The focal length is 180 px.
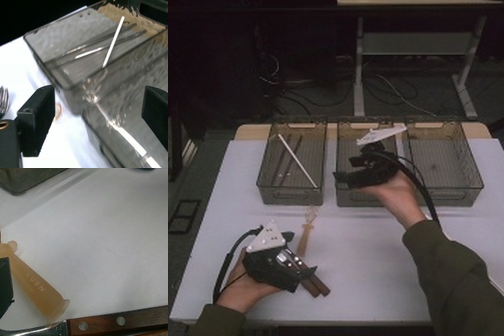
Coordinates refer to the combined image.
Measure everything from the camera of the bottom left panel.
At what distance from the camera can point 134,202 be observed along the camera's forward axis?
23.3 cm

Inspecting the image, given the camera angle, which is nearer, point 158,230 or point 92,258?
point 92,258

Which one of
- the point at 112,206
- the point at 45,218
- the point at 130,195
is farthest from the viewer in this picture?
the point at 130,195

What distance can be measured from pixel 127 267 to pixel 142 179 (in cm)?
17.8

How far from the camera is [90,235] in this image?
0.19 m

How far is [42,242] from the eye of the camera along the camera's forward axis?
17.3cm

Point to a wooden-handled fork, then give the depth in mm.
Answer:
[128, 321], 123 mm

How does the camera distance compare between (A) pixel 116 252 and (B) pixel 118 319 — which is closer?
(B) pixel 118 319

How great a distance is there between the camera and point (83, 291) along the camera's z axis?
14.5cm

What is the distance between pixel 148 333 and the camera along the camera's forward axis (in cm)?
11.8

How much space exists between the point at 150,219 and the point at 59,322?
0.16 metres

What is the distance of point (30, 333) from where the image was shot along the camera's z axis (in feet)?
0.38

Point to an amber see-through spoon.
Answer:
[27, 279]

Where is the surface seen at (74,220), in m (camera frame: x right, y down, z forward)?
(-0.011, -0.036, 0.198)

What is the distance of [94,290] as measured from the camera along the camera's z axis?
14.7 centimetres

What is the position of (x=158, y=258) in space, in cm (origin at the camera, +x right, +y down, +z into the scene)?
(7.5, 0.6, 17.7)

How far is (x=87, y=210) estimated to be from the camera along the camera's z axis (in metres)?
0.21

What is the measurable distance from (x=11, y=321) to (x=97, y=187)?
0.648 ft

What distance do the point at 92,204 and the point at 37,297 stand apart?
5.49 inches
